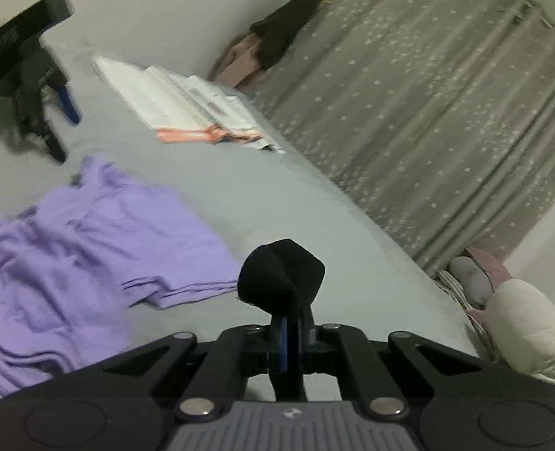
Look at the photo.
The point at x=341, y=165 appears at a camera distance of 84.8 in.
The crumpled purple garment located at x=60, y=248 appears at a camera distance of 6.8 in.
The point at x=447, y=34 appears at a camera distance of 69.3 in.
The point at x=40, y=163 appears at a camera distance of 10.4 in.
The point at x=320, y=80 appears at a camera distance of 81.6 in.
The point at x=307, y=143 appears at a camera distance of 85.8 in.
